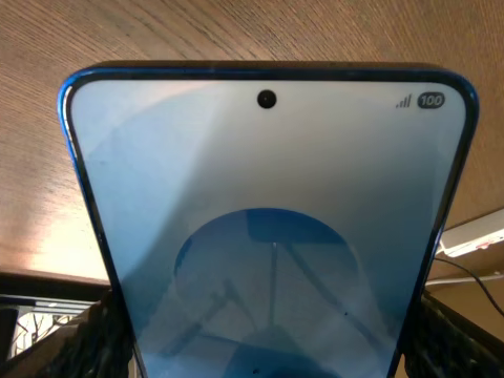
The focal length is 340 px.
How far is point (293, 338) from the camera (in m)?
0.09
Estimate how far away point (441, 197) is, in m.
0.07
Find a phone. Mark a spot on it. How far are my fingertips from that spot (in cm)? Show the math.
Where the fingertips would meet: pixel (267, 310), depth ≈ 9.5 cm
Phone: pixel (268, 171), depth ≈ 6.5 cm
Forward = object depth - fingertip depth = 6.5 - 9.5 = -3.0 cm
Right of the fingertips ≈ 0.1 cm
Down from the fingertips ≈ -3.7 cm
Straight-line distance = sqrt(forward^2 + right^2 + down^2) = sqrt((-3.0)^2 + 0.1^2 + (-3.7)^2) = 4.8 cm
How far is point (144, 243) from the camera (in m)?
0.07
